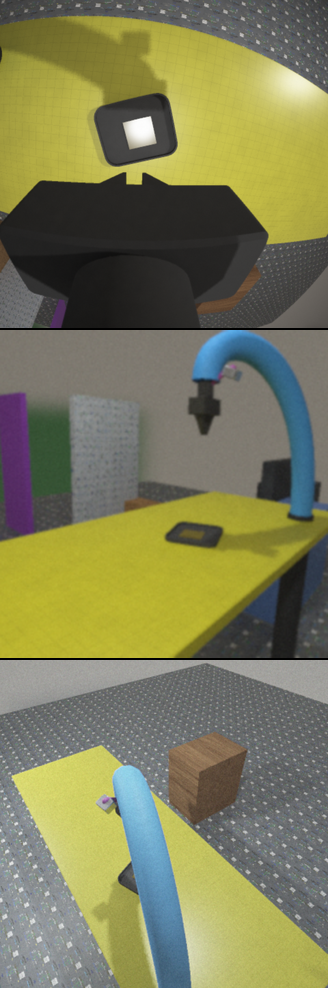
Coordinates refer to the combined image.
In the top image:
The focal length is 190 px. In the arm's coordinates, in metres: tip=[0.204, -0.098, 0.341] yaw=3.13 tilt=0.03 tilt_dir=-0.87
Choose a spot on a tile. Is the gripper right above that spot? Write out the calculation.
Tile: pixel (139, 132)
Where the gripper would land: (137, 125)
Gap right in the image: about 0.005 m
Gap up in the image: about -0.016 m
Image right, in the arm's axes = (cos(yaw), sin(yaw)) = (cos(3.13), sin(3.13)) = (-1.000, 0.012)
Image up, in the arm's axes = (-sin(yaw), cos(yaw)) = (-0.012, -1.000)
Move = gap right * image right + gap up * image up = 0.005 * (-1.000, 0.012) + (-0.016) * (-0.012, -1.000) = (-0.005, 0.016) m
Target = tip + move = (0.204, -0.098) + (-0.005, 0.016) = (0.199, -0.082) m
Distance to move = sqrt((-0.005)^2 + 0.016^2) = 0.017 m
Lined up (within 0.02 m)? 0.017 < 0.02, so yes
